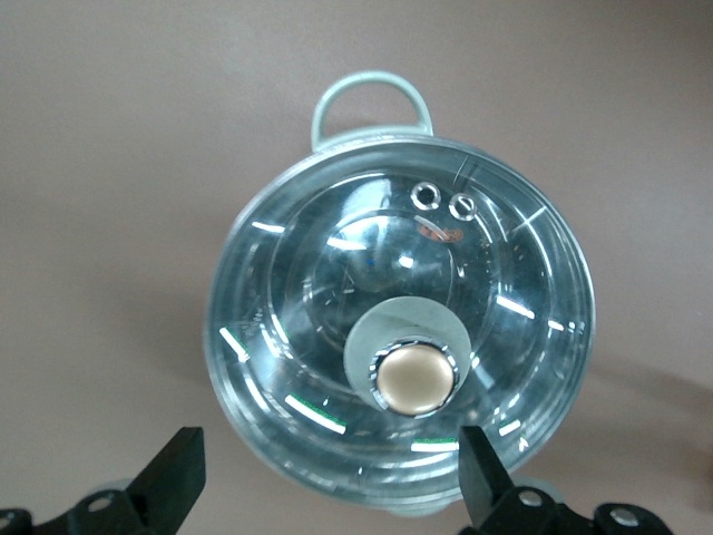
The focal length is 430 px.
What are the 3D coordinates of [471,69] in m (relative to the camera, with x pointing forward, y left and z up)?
(0.365, -0.095, 0.172)

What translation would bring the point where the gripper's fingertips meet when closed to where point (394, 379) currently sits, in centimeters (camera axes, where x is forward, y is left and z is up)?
(5.6, -2.8, 0.8)

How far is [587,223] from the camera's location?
0.404 m

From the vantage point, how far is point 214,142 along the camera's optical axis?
1.198 ft

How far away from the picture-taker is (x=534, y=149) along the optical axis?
38.4cm

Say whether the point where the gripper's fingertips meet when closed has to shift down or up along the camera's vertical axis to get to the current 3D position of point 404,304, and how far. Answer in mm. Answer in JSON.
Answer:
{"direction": "up", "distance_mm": 44}

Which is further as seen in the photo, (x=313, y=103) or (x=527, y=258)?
(x=313, y=103)

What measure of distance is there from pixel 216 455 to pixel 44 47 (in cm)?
39.0

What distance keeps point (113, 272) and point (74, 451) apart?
192 mm

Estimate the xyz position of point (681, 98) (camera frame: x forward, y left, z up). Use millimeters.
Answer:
(382, -287, 155)

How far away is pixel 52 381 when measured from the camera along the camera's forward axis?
15.98 inches

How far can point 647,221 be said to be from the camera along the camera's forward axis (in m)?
0.407

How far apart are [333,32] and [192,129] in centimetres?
14.2

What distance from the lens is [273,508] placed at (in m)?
0.455

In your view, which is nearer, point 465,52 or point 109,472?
point 465,52

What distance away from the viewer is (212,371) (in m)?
0.272

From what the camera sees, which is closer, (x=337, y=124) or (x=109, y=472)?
(x=337, y=124)

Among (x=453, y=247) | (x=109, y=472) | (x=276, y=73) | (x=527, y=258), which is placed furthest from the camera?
(x=109, y=472)

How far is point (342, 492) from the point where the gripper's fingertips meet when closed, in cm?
15.7

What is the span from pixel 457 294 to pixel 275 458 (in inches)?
7.09

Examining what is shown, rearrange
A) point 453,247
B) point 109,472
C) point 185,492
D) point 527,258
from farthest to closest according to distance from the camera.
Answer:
point 109,472 > point 453,247 > point 527,258 > point 185,492

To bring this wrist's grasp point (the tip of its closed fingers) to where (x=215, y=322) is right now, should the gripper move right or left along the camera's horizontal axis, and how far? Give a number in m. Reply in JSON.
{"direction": "left", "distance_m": 0.080}

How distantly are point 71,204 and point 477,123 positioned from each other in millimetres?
358

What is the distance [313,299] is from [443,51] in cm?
23.3

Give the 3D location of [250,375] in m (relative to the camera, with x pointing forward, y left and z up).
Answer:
(0.291, 0.074, -0.069)

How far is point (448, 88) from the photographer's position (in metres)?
0.368

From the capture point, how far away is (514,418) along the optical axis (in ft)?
1.005
